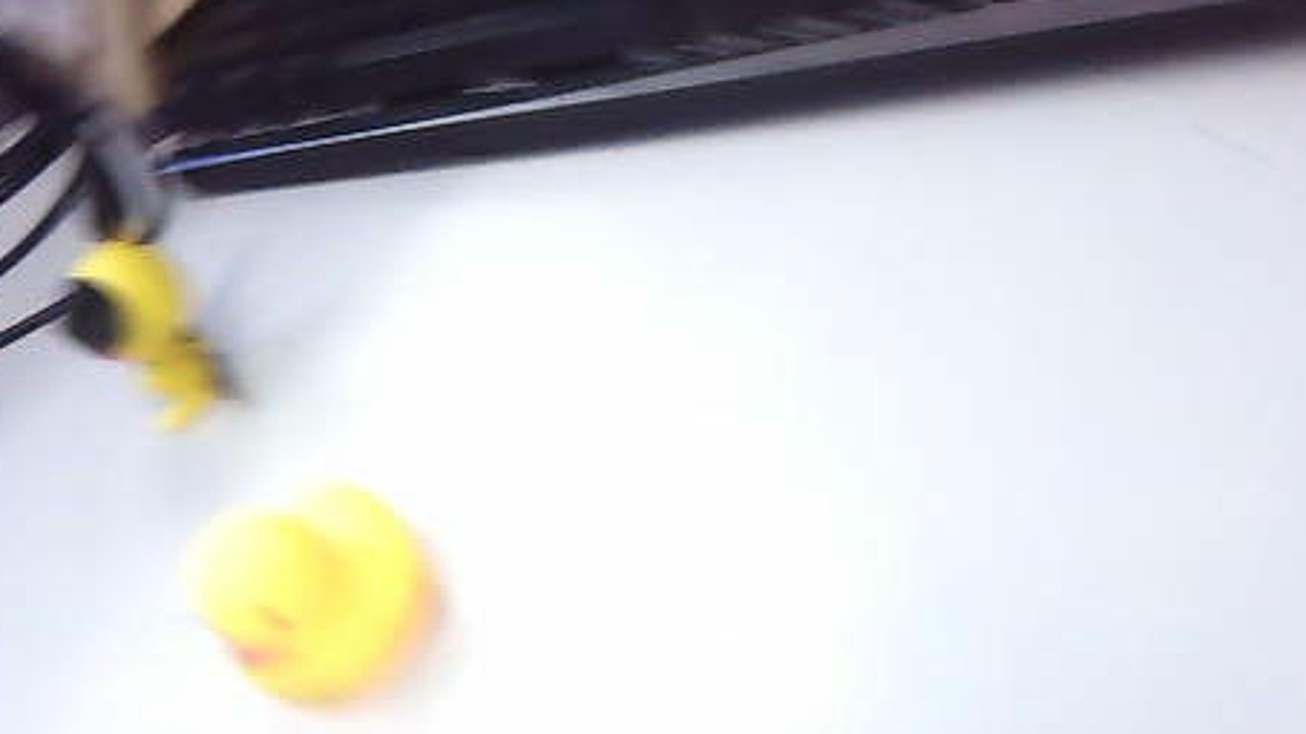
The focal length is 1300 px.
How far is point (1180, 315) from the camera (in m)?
0.275
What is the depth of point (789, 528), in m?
0.272
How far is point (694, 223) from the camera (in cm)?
35.1
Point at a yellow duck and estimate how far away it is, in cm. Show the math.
Position in the image: (317, 594)
Edges: (210, 627), (426, 566)
Apparent size = √((426 - 210)² + (627 - 566)²) = 224 px
True size ≈ 4.7 cm
Depth = focal length · true size / apparent size = 1300 · 4.7 / 224 = 27.3 cm
